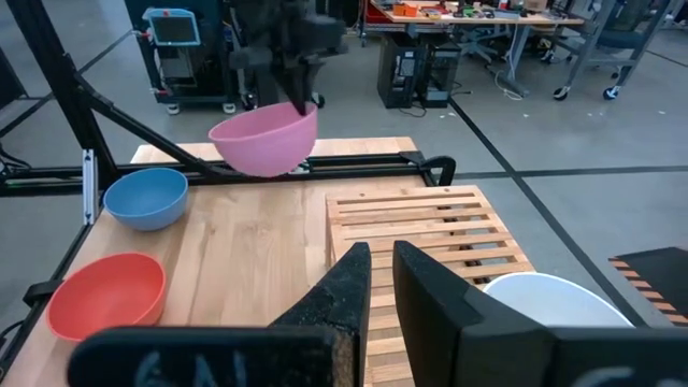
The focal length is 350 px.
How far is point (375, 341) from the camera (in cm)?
36.0
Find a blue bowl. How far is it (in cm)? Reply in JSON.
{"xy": [144, 200], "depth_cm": 72.8}
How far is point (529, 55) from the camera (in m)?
4.605
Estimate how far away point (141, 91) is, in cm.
320.6
